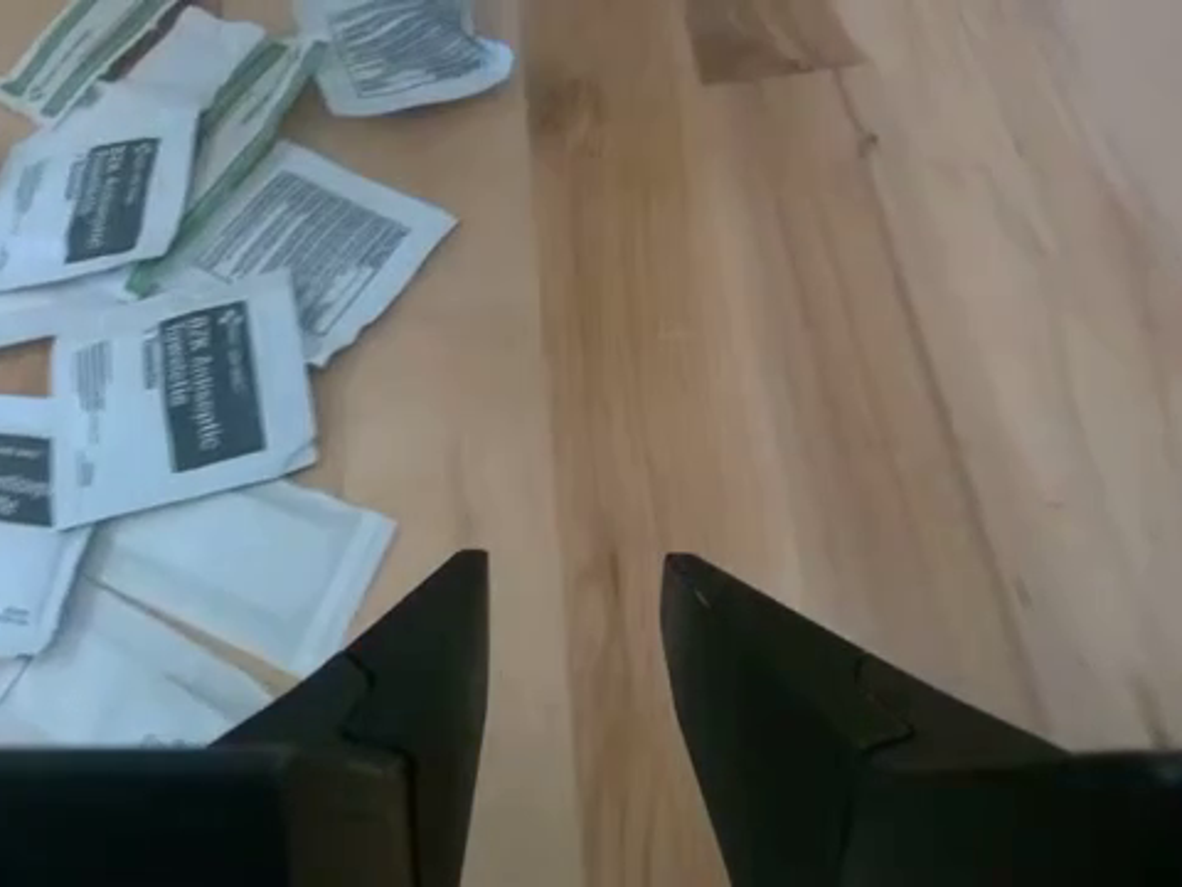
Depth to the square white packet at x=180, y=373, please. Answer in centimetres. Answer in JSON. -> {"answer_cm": 17.6}
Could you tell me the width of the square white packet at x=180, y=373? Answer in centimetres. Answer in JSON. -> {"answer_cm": 5.5}
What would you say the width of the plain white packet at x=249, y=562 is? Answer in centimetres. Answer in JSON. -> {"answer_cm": 3.1}
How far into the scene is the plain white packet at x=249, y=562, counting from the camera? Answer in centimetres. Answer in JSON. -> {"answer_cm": 15.7}
